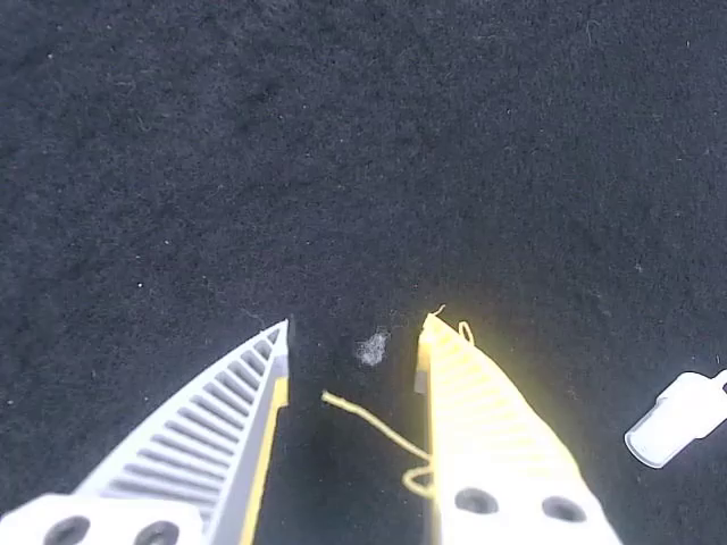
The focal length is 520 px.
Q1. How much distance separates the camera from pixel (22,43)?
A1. Its depth is about 0.145 m.

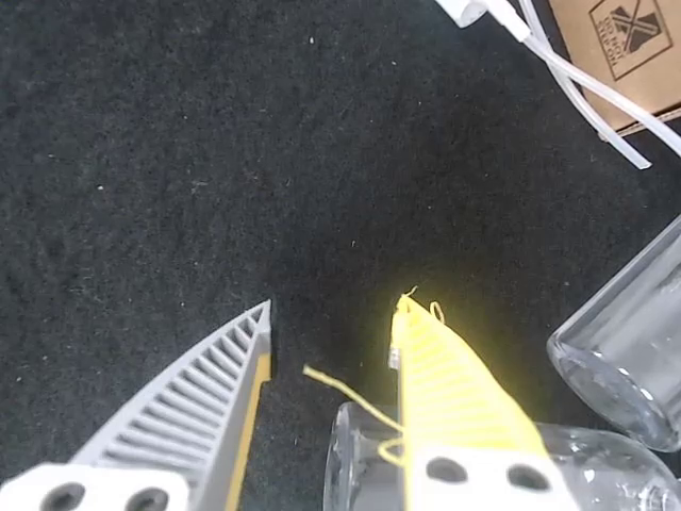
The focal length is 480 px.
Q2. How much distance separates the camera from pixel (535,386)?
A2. Its depth is about 0.156 m.

